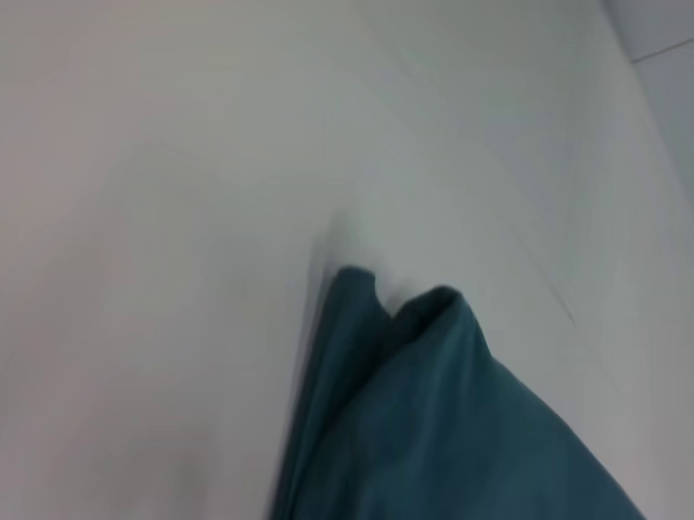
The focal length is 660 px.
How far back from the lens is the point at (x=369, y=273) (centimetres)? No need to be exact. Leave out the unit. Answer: 28
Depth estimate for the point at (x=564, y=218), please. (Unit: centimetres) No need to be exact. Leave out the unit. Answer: 53
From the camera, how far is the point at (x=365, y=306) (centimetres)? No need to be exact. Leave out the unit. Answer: 27
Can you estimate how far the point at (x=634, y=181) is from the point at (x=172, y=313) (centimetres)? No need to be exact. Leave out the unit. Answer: 71
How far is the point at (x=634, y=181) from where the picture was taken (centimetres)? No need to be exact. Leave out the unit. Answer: 78
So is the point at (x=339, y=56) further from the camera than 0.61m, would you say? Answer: Nope
